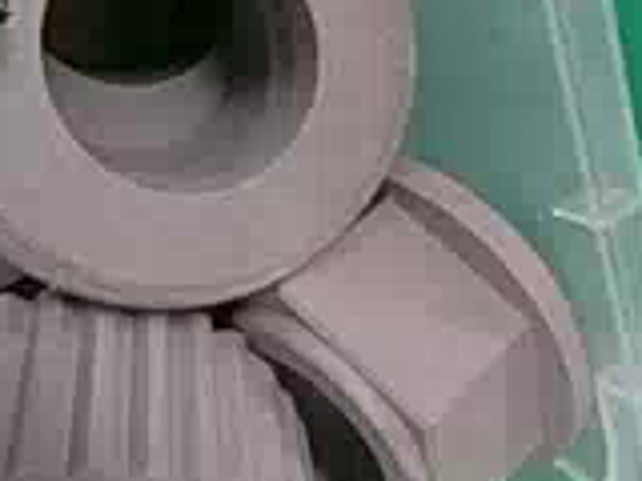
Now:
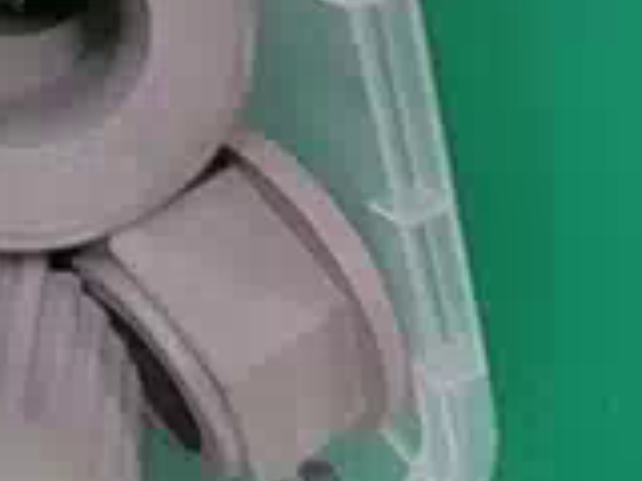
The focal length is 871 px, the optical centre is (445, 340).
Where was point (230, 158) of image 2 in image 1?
[391, 190]
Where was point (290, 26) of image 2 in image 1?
[449, 34]
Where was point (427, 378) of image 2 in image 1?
[618, 394]
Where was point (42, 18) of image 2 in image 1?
[178, 63]
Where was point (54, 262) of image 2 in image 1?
[215, 320]
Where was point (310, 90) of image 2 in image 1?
[474, 100]
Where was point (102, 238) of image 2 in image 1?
[272, 285]
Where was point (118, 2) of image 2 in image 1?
[263, 33]
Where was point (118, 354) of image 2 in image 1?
[289, 412]
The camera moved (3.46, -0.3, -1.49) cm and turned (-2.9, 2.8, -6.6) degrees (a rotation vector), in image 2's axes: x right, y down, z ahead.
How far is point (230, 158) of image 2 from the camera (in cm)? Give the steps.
Same point in image 1: (391, 190)
Lens distortion: small
Without the rotation = (391, 190) rotated by (2.9, -2.8, 6.6) degrees = (368, 136)
Parallax in x = 368 - 230 = 138 px
Pixels from centre = 368 - 445 = -77 px
Depth = (focal length * move right - pixels from centre * move ahead) / parallax = (871 * 3.46 - (-77) * (-1.49)) / 138 = (3013.66 - 114.73) / 138 = 2898.93 / 138 = 21.0 cm
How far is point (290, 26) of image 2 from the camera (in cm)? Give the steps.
Same point in image 1: (449, 34)
Lens distortion: small
Without the rotation = (449, 34) rotated by (2.9, -2.8, 6.6) degrees = (445, -16)
Parallax in x = 445 - 290 = 155 px
Pixels from centre = 445 - 445 = 0 px
Depth = (focal length * move right - pixels from centre * move ahead) / parallax = (871 * 3.46 - 0 * (-1.49)) / 155 = (3013.66 - 0) / 155 = 3013.66 / 155 = 19.4 cm
